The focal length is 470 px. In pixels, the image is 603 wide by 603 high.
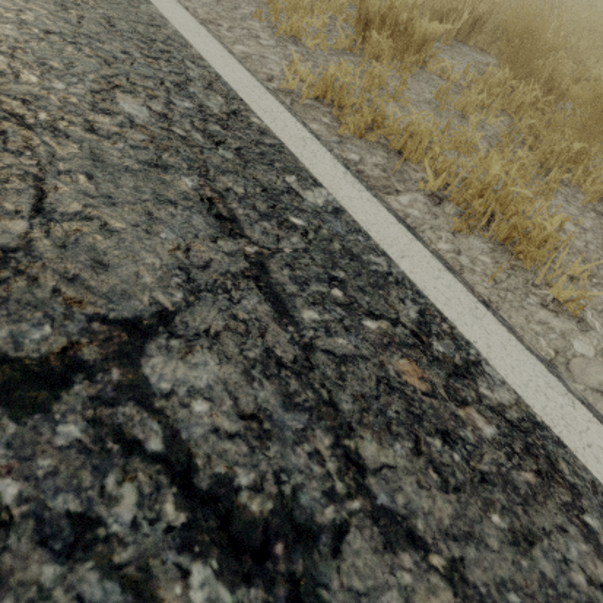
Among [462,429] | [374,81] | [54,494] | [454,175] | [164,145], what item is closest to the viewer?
[54,494]

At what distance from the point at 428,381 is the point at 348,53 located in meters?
2.62

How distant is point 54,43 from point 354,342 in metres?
1.32

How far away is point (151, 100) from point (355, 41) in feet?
7.44

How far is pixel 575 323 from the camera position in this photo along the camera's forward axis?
148 cm

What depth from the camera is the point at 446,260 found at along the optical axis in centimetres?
147

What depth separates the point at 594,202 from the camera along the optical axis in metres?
2.29

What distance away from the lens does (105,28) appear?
5.40 ft

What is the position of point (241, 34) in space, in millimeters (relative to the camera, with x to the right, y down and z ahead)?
(-316, -1442, 2426)

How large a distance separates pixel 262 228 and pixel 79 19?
3.86 ft

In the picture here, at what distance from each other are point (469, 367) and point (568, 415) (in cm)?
24

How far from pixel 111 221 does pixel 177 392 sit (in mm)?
420

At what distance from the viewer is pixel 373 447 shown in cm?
79

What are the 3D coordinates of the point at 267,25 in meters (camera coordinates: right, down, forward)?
(-0.20, -1.70, 2.76)

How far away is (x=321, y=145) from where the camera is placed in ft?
5.18

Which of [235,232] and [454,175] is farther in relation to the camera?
[454,175]

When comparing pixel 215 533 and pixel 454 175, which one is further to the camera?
pixel 454 175

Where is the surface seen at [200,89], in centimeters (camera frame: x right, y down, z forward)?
(-34, -72, 155)

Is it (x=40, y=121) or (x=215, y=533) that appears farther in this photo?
(x=40, y=121)

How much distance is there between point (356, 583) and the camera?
2.11 ft

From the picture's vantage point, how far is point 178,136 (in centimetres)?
129

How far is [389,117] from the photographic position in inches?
84.3

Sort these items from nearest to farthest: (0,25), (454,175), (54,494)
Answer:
1. (54,494)
2. (0,25)
3. (454,175)
